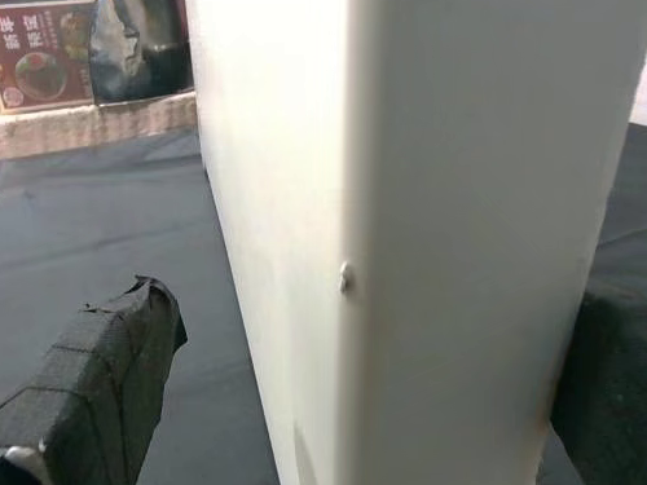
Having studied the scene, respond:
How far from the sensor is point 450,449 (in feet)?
0.274

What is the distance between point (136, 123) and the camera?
3.443 feet

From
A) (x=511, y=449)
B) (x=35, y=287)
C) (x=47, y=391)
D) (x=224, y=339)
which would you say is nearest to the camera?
(x=47, y=391)

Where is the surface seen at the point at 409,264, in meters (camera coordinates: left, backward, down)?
(-0.011, -0.065, 0.003)

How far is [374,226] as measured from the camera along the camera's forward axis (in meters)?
0.062

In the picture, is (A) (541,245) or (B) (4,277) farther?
(B) (4,277)

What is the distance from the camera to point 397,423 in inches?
3.05

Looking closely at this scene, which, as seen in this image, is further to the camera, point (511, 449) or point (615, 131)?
point (511, 449)

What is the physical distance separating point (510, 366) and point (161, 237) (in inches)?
14.33

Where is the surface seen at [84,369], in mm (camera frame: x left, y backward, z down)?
(31, -68, 17)

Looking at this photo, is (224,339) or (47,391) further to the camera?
(224,339)

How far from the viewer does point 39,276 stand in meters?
0.362

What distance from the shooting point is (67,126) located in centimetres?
99.8

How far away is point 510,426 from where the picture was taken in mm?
85

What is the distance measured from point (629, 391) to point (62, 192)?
553mm

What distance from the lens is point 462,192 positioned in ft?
0.208

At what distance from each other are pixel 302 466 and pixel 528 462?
0.135ft

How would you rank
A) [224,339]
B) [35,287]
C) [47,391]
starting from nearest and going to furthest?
[47,391], [224,339], [35,287]

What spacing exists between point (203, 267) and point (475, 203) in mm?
312

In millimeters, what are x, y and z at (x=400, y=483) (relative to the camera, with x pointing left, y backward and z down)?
(-12, -84, 38)

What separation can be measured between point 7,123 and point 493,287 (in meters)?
1.093

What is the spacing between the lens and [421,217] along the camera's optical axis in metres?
0.063

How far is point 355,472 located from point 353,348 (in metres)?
0.024
